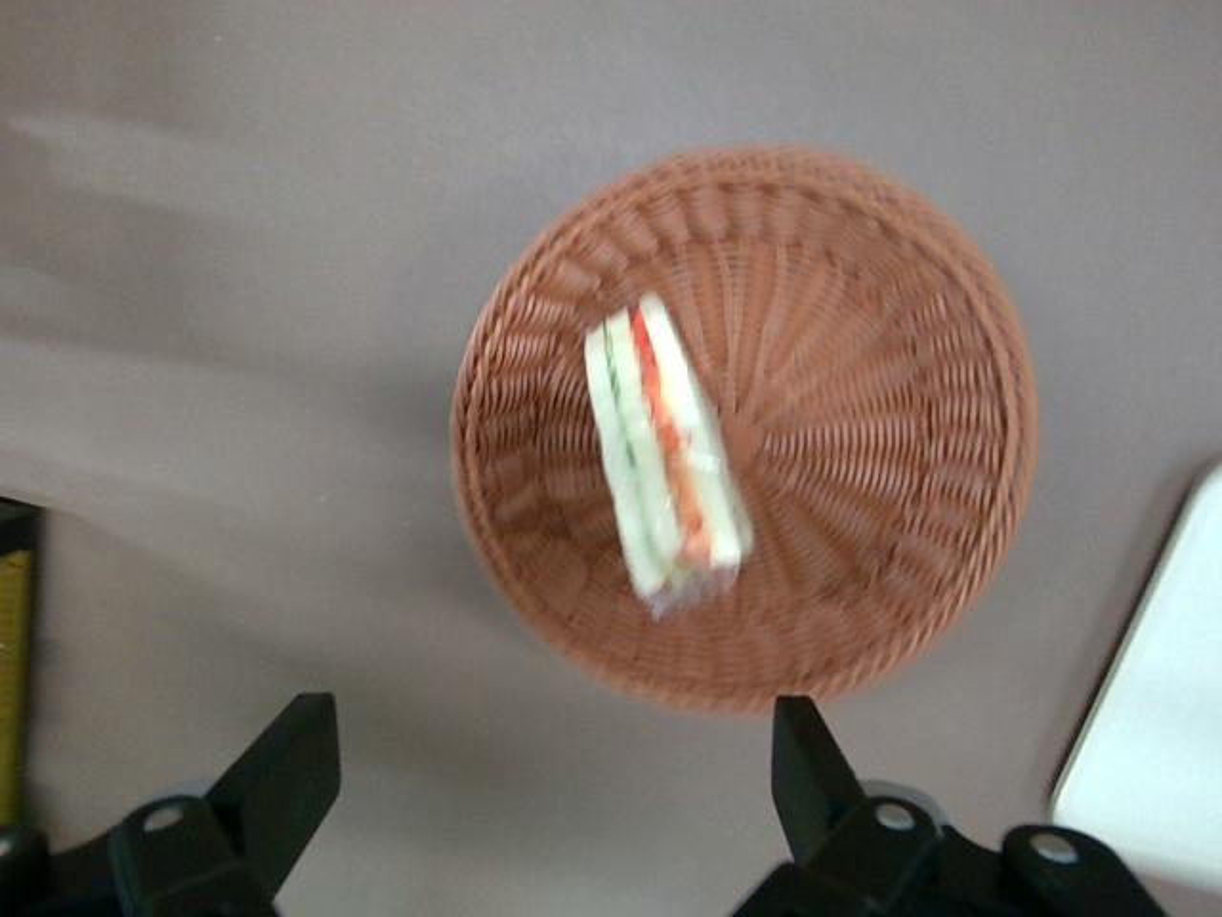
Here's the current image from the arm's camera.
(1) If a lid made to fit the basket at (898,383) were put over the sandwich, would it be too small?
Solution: No
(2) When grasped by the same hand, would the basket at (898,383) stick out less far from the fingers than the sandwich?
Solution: No
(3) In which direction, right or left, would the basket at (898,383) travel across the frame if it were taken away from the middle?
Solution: Right
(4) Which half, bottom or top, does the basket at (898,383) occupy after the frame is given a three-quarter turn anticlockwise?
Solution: Bottom
